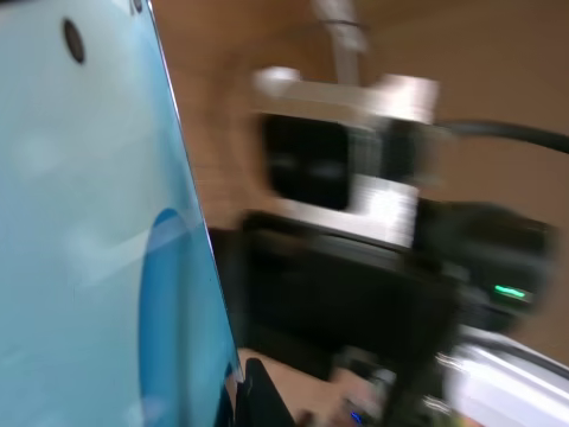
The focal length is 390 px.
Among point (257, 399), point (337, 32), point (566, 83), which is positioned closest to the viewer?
point (257, 399)

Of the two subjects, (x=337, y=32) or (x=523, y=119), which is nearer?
(x=337, y=32)

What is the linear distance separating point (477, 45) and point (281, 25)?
536mm

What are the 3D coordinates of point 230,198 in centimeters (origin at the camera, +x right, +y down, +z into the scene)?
(-5.5, -1.5, 38.9)

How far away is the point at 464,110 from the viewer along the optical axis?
824mm

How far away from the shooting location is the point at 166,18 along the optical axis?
1.044 feet

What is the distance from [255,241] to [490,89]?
2.625ft

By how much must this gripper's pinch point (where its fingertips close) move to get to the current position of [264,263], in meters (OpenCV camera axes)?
(-0.002, -0.012, 0.073)

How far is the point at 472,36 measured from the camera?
79.7cm

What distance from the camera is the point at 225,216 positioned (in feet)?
1.26

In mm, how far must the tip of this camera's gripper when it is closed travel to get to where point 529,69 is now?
868

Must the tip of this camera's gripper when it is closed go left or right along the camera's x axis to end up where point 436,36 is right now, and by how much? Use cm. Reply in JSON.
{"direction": "right", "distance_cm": 32.9}

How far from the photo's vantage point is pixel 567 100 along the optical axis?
727mm

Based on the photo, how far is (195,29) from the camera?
1.128ft

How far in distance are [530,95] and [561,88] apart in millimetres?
47

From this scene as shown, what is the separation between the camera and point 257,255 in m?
0.17

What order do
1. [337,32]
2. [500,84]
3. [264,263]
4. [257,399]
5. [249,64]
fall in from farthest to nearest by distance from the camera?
[500,84] → [337,32] → [249,64] → [264,263] → [257,399]

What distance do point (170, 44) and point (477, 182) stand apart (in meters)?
0.72

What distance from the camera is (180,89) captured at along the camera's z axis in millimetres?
333

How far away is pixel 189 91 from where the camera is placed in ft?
1.12

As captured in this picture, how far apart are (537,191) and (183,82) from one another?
0.73 m

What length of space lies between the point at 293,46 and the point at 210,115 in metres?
0.18

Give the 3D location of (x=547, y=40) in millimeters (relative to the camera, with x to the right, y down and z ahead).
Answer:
(485, -319, 734)

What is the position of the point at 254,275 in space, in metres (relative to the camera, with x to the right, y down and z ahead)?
(-0.014, 0.027, 0.169)

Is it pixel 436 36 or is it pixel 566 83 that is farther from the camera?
pixel 436 36

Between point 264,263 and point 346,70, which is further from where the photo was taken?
point 346,70

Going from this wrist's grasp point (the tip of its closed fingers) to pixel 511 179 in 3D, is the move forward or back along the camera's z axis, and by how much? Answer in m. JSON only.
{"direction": "forward", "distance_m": 0.700}
